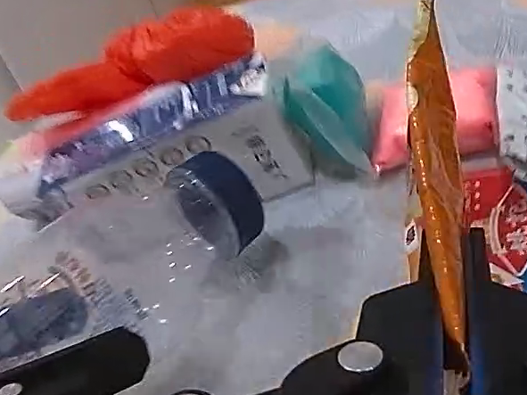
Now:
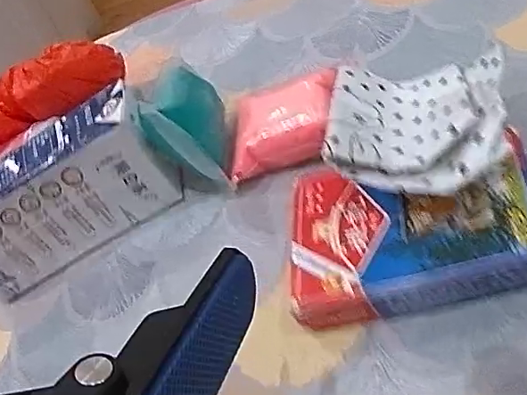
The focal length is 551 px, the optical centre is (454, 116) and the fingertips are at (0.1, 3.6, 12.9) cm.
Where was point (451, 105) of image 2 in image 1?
out of view
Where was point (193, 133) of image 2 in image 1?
[340, 115]
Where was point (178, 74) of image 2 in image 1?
[323, 54]
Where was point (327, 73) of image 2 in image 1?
[485, 71]
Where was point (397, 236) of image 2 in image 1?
out of view
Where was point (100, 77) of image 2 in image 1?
[232, 47]
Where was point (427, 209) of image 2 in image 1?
out of view
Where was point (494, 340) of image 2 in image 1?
out of view
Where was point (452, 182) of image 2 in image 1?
out of view
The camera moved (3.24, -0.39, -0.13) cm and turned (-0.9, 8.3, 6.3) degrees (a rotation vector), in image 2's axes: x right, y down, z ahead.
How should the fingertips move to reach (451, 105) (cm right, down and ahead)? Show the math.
In image 1: out of view, so can't triangulate
Estimated depth ≈ 18.6 cm
Right of the camera = (x - centre x) * depth / focal length = (451 - 454) * 18.6 / 551 = -0.1 cm
Down from the camera = (y - centre y) * depth / focal length = (105 - 116) * 18.6 / 551 = -0.4 cm
From the fingertips = (right, down, depth) - fingertips = (-0.1, -0.4, 18.6) - (0.1, 3.6, 12.9) = (-0.2, -4.0, 5.7) cm
Between the fingers? no
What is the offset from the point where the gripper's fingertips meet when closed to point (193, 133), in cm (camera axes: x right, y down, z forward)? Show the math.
In image 1: (340, 115)
Lens distortion: too large to triangulate
Estimated depth ≈ 21.8 cm
Right of the camera ≈ -11.2 cm
Down from the camera ≈ 0.7 cm
From the fingertips = (right, down, depth) - fingertips = (-11.2, 0.7, 21.8) - (0.1, 3.6, 12.9) = (-11.3, -2.9, 8.9) cm
Between the fingers? no
